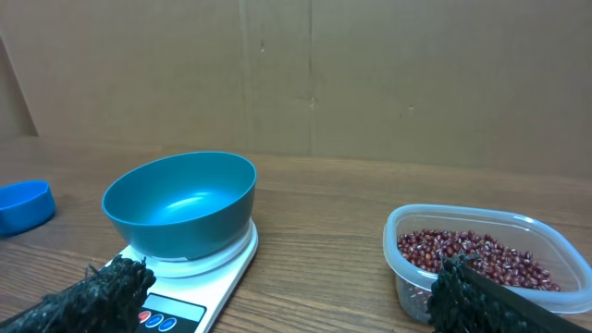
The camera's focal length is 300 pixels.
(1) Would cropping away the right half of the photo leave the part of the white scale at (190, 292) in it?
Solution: yes
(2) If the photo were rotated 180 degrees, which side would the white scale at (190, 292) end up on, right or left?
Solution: right
